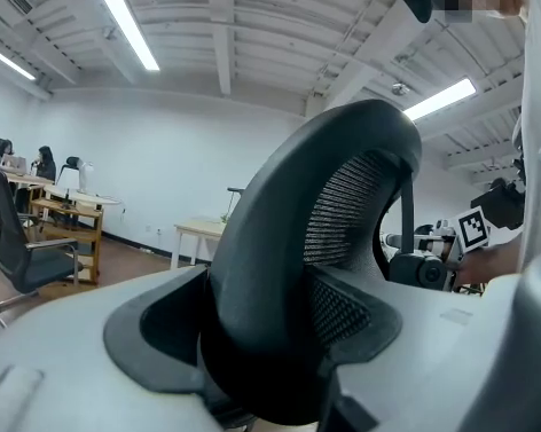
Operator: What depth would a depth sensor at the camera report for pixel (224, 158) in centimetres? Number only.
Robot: 240
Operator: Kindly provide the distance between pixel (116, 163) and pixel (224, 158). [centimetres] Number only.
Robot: 181
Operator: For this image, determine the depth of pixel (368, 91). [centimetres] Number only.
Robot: 201
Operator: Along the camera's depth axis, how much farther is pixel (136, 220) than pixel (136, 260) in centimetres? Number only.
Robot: 30
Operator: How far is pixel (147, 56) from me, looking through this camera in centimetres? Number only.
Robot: 105
